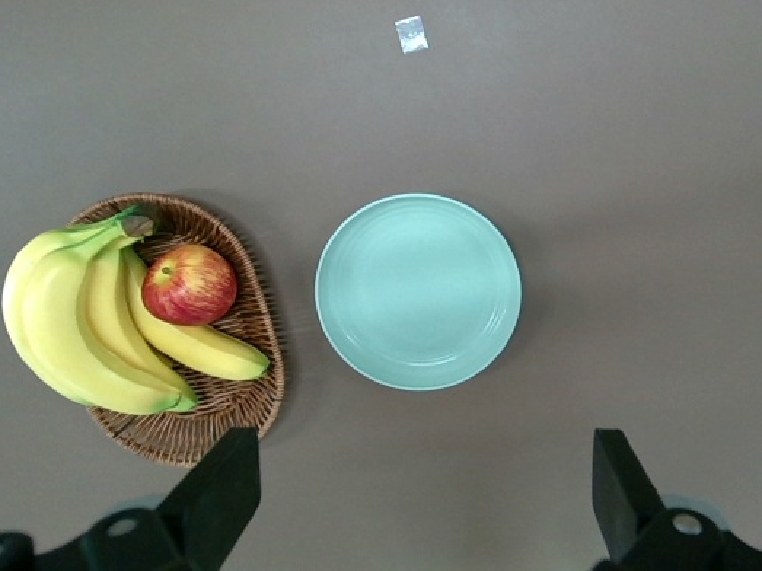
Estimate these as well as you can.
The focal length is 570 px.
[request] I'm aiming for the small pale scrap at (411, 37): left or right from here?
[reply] left
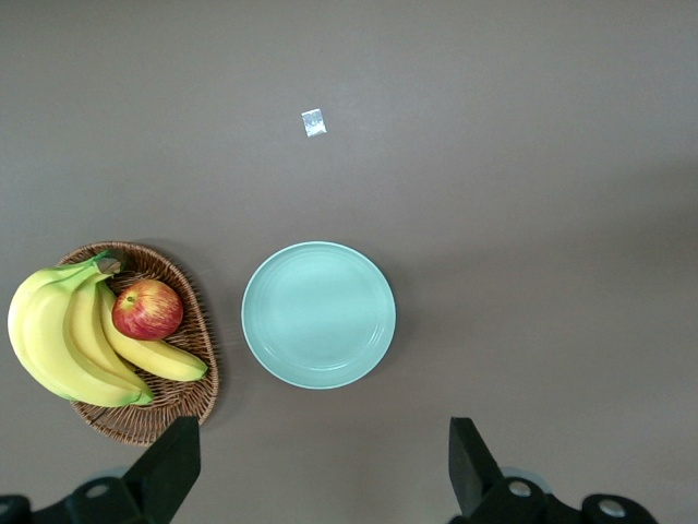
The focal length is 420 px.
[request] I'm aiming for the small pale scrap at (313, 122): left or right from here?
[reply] left
